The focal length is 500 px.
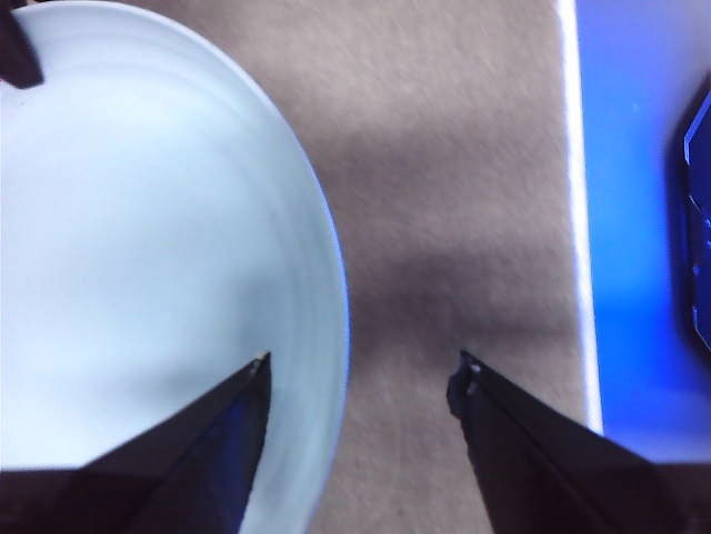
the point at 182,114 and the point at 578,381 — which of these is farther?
the point at 578,381

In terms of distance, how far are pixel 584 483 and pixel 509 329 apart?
160 millimetres

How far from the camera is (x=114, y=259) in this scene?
0.196m

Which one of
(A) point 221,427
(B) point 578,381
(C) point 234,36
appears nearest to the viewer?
(A) point 221,427

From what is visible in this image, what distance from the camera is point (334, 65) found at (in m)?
0.265

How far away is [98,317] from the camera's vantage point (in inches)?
7.70

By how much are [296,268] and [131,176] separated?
7.6 cm

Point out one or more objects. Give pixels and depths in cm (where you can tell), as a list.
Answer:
- blue plate (146, 256): 19.4 cm
- blue strip (633, 213)

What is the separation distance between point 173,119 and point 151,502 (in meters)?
0.149

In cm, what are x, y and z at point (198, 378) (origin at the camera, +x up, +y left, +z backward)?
(-4.2, 6.2, -19.0)

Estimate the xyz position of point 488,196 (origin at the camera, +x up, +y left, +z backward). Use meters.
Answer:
(0.033, -0.057, -0.231)

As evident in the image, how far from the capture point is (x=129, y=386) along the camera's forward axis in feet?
0.630

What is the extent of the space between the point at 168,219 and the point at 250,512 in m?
0.110

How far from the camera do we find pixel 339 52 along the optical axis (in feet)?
0.862

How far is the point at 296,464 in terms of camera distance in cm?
17.0

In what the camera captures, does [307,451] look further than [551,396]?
No

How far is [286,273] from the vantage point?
0.178 meters

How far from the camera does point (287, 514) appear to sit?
6.64 inches
